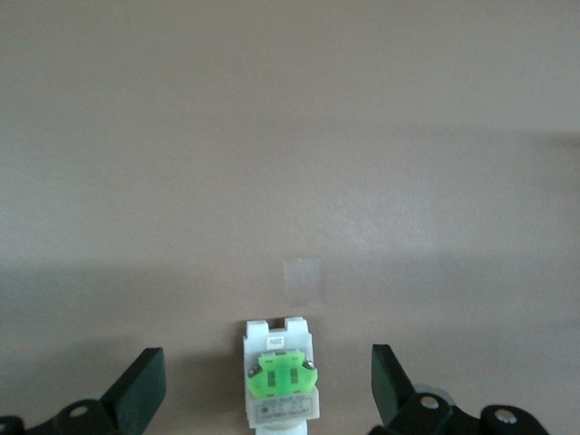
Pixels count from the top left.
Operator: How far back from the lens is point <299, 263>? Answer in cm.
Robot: 21.4 cm.
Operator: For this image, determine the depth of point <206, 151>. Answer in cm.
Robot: 20.7 cm.
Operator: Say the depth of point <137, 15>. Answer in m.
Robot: 0.206 m.
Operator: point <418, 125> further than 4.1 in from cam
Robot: Yep.
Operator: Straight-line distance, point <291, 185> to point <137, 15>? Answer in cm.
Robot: 13.5 cm.
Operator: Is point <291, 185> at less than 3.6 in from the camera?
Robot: Nope.
